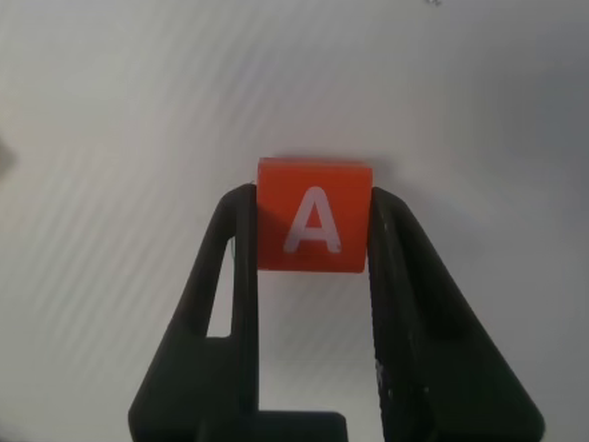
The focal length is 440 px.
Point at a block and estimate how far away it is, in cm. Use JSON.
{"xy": [311, 216], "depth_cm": 11.4}
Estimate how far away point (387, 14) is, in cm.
12.0
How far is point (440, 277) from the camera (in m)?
0.088
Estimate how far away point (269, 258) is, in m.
0.116
